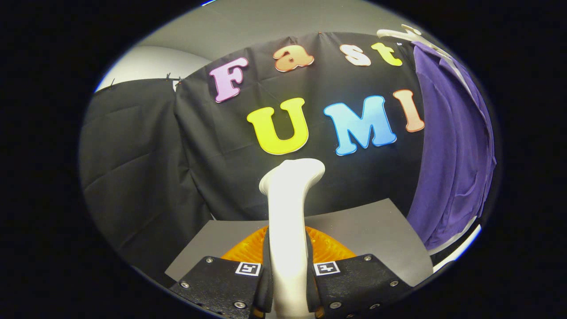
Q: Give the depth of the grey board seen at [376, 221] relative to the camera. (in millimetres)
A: 237mm.
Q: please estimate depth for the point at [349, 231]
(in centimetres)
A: 24.1cm.
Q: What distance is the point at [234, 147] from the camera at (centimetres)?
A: 76.2cm.
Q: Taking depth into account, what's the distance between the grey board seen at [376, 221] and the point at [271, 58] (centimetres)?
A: 101.2cm.
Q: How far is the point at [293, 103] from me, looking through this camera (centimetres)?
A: 70.4cm.
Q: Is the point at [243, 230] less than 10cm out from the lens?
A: Nope.
